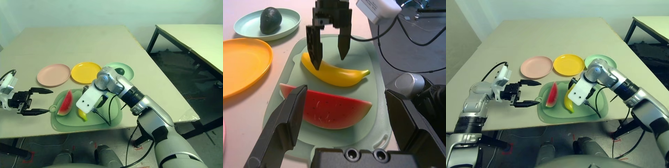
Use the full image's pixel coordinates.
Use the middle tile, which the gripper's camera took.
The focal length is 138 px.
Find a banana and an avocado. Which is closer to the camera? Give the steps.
Banana: at (334, 72), depth ~ 24.0 cm
Avocado: at (270, 20), depth ~ 36.3 cm
Depths: 24.0 < 36.3
Closer to the camera: banana
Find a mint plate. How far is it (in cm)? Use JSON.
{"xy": [247, 28], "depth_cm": 40.3}
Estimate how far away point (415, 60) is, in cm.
142.2
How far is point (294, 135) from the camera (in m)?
0.090
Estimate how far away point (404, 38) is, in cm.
172.1
